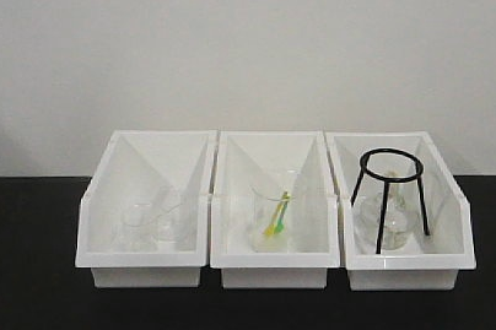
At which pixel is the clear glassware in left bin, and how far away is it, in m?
(145, 225), 0.856 m
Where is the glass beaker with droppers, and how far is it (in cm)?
(274, 198), 92.2 cm
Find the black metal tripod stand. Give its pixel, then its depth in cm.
(364, 163), 89.9 cm
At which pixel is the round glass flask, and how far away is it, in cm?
(397, 233), 83.8 cm
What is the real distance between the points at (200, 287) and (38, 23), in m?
0.459
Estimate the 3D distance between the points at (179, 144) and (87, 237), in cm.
21.9
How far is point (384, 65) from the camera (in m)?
0.923
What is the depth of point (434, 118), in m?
0.961
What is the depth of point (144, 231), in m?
0.844
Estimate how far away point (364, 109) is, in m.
0.953
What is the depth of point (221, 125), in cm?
96.6
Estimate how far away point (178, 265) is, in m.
0.723
